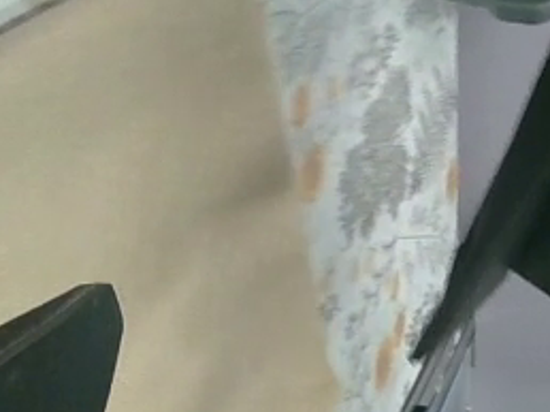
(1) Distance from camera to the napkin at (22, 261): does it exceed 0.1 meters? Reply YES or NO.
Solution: YES.
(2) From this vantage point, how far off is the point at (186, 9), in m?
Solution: The camera is 0.301 meters from the point at (186, 9).
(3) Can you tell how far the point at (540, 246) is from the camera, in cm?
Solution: That's 31.7 centimeters.
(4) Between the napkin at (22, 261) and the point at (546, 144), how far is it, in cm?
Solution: It's about 16.9 centimeters.
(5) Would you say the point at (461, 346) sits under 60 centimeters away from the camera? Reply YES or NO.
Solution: NO.
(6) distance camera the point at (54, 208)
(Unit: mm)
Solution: Somewhere near 246 millimeters.
